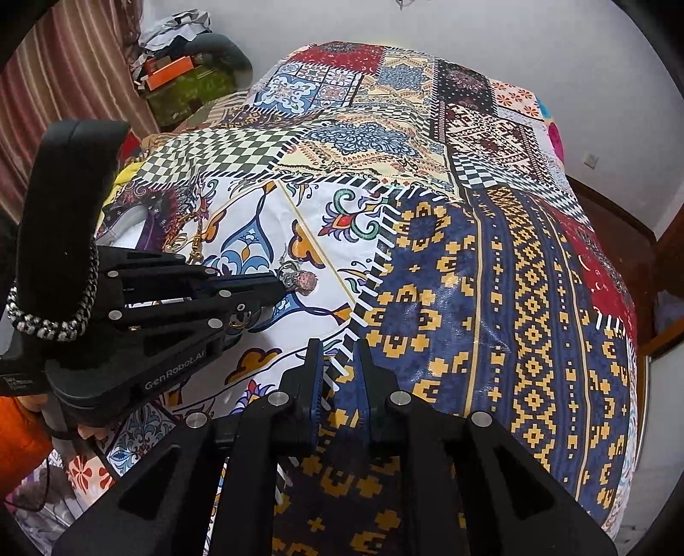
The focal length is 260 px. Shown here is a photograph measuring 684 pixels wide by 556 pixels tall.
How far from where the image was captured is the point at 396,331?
0.129 metres

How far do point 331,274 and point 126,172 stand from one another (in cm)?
55.2

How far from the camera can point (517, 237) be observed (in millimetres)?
137

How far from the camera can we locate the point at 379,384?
88 millimetres

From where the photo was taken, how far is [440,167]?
27.5cm

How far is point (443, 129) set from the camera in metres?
0.396

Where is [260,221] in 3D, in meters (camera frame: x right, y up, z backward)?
(-0.056, 0.047, -0.196)

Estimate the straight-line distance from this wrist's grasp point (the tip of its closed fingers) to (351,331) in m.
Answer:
0.019

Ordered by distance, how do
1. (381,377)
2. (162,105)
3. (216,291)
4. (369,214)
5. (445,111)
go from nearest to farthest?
(381,377) < (216,291) < (369,214) < (445,111) < (162,105)

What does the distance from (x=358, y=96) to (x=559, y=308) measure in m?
0.535

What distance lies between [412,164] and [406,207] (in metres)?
0.084

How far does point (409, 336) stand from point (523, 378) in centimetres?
6.2

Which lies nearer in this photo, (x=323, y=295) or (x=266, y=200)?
(x=323, y=295)

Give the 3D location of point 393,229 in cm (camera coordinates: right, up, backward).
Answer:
(4.1, 3.6, -17.5)

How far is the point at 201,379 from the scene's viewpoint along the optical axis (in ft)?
0.493

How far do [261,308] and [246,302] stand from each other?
3.4 centimetres

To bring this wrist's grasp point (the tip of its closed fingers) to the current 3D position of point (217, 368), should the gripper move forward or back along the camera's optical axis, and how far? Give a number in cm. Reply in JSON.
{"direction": "forward", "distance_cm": 2.5}

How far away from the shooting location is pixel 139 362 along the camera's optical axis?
0.074 m

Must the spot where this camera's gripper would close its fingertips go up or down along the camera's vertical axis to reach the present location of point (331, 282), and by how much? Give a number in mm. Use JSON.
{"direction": "up", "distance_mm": 37}

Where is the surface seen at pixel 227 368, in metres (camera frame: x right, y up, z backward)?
(-0.067, -0.055, -0.154)

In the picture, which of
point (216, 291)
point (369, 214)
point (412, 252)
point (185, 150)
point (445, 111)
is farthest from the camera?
point (445, 111)

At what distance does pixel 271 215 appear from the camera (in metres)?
0.195

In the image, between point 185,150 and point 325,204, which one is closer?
point 325,204

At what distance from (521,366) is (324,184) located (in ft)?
0.589

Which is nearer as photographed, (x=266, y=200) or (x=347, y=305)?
(x=347, y=305)

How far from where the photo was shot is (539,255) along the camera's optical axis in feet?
0.422

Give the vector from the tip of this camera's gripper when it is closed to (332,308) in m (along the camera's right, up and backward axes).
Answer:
(-0.002, 0.021, -0.030)
